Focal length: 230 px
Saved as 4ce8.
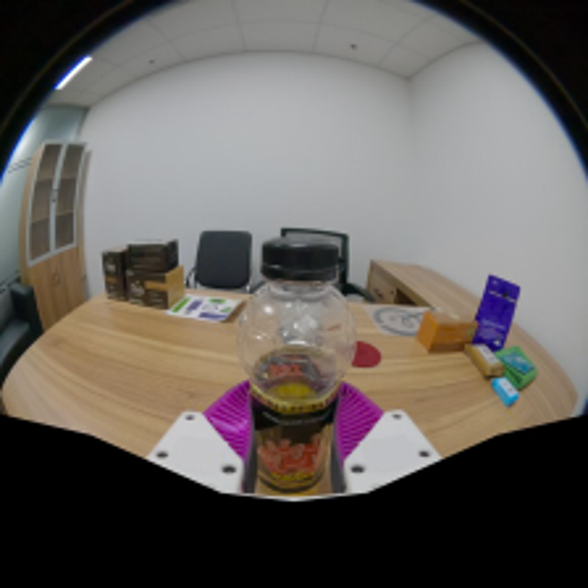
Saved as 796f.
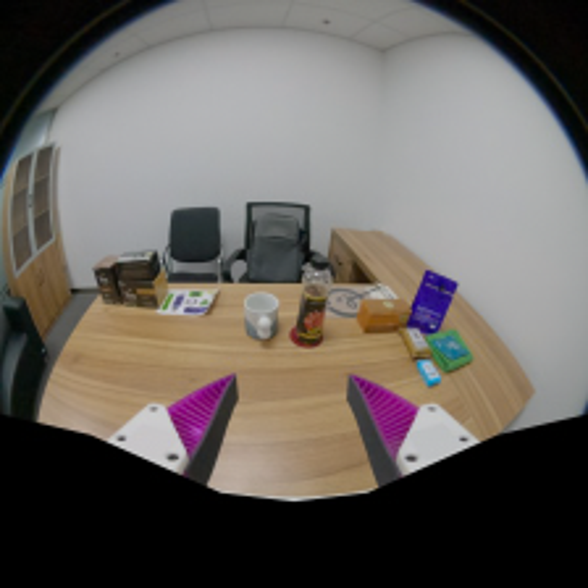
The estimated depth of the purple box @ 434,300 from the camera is 63 cm.
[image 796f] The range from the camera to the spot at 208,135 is 132 cm.
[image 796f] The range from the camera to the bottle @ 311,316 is 54 cm.
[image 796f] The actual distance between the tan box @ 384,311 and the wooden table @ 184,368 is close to 55 cm.
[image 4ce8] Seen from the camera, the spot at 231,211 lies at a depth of 162 cm.
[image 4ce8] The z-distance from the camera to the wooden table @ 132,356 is 33 cm.
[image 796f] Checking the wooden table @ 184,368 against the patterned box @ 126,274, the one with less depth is the wooden table.
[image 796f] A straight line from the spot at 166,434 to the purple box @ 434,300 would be 75 cm long.
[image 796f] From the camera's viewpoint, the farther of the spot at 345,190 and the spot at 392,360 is the spot at 345,190.
